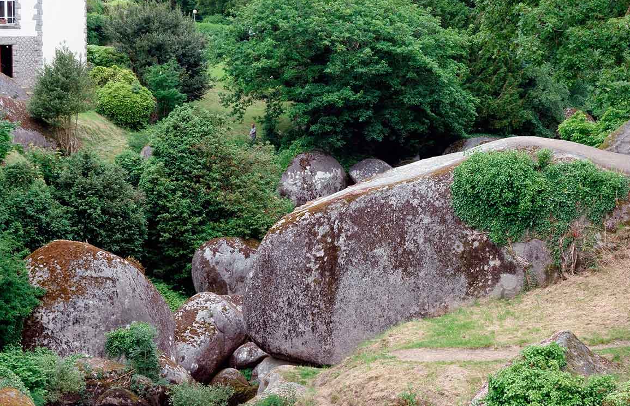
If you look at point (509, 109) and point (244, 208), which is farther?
point (509, 109)

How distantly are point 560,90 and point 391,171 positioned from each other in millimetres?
23146

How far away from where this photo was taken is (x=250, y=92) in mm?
34952

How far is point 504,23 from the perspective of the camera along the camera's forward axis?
640 inches

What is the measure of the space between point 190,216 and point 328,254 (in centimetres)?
1168

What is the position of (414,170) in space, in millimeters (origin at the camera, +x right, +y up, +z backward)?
(2412, 791, -18681)

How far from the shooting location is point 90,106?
3518cm

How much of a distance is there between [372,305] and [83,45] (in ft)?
112

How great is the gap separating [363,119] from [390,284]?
1679 cm

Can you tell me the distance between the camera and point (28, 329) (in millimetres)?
18486

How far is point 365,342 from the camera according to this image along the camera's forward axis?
1647cm

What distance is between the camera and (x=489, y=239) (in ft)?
54.5

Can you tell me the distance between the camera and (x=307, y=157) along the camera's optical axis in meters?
33.7

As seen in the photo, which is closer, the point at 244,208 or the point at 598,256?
the point at 598,256

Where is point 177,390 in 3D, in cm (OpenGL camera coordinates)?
(-313, -426, -1777)

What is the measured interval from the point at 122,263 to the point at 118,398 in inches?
162

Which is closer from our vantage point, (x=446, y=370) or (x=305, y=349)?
(x=446, y=370)

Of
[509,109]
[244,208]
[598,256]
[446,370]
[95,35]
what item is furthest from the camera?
[95,35]

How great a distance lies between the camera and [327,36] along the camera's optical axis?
32.8 metres

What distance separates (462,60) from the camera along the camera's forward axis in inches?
1506

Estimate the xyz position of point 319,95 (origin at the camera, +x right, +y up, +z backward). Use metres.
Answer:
(0.18, 4.66, -33.26)

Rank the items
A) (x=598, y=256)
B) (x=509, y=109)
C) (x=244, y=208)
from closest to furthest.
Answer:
(x=598, y=256) → (x=244, y=208) → (x=509, y=109)

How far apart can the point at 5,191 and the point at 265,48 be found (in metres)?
13.1
